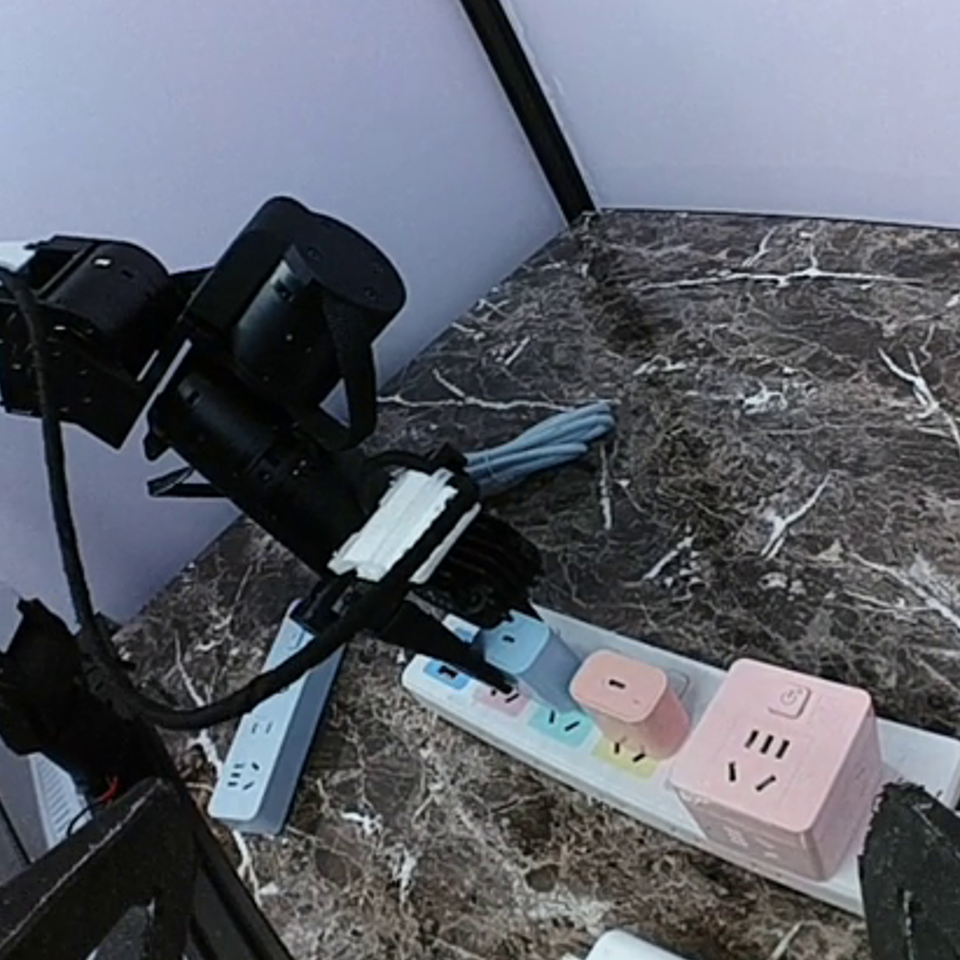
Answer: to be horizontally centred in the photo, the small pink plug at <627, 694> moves left.
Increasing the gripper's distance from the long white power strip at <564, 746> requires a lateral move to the left.
